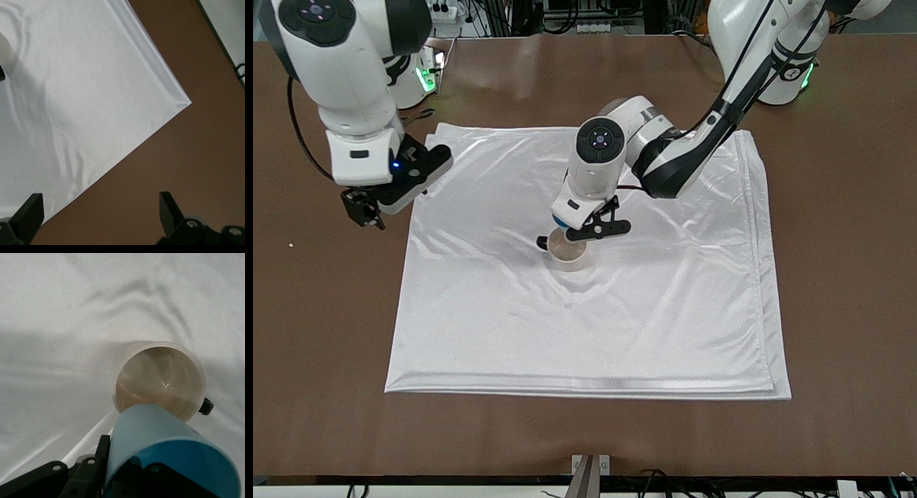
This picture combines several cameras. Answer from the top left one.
**Give the depth of the cloth @ column 175, row 99 relative to the camera. Reply in plain English.**
From the look of it, the cloth @ column 175, row 99 is 0.557 m from the camera.

**What depth does the camera see the surface at column 191, row 163 at? Reply in plain English.**
The z-distance from the camera to the surface at column 191, row 163 is 0.599 m.

**Camera-wise, the surface at column 219, row 58 or the surface at column 57, row 50, which is closer? Reply in plain English.**
Looking at the surface at column 219, row 58 and the surface at column 57, row 50, the camera sits closer to the surface at column 57, row 50.

**distance from camera to the surface at column 58, row 22? Reply in plain English.**
From the look of it, the surface at column 58, row 22 is 0.458 m from the camera.

